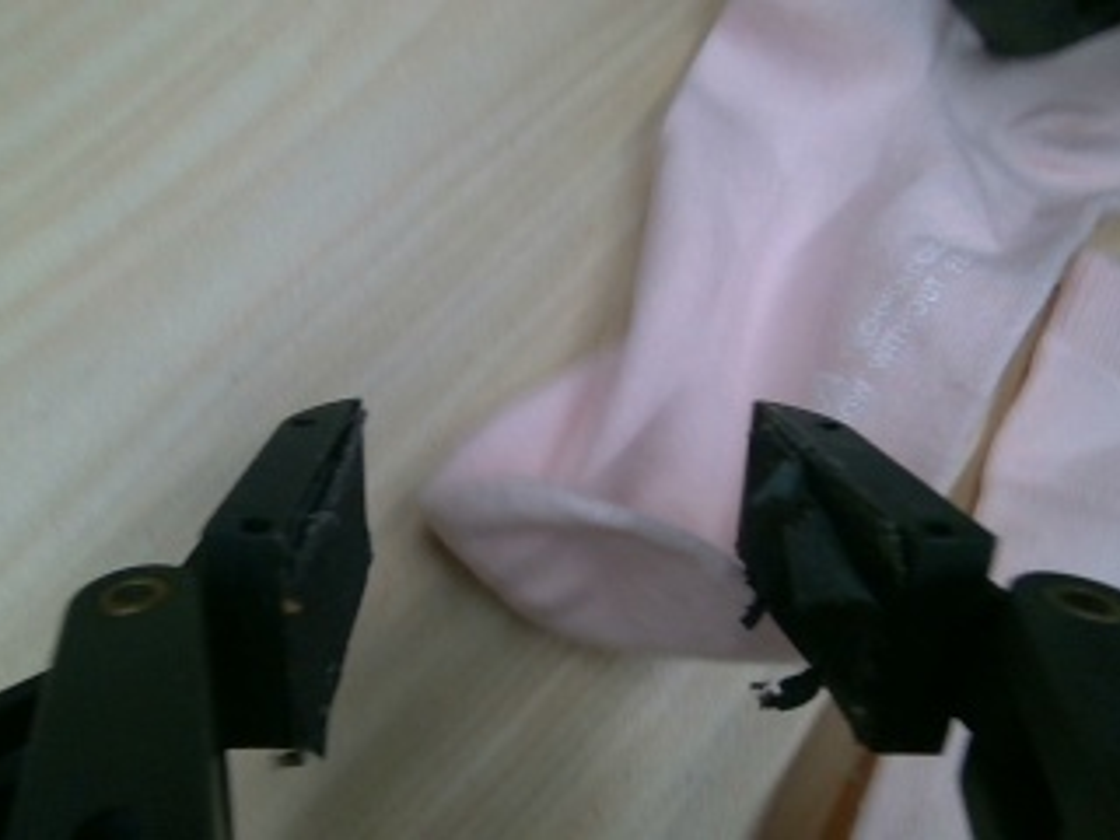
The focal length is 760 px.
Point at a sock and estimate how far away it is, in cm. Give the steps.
Location: (894, 169)
Edges: (651, 216), (980, 421)
Size in pixels = √((980 − 651)² + (421 − 216)²) = 388 px
Actual size ≈ 7.3 cm
Depth = focal length × actual size ÷ size in pixels = 760 × 7.3 ÷ 388 = 14.3 cm
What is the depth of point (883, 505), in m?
0.07
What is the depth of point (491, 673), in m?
0.12
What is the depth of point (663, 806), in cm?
12.2
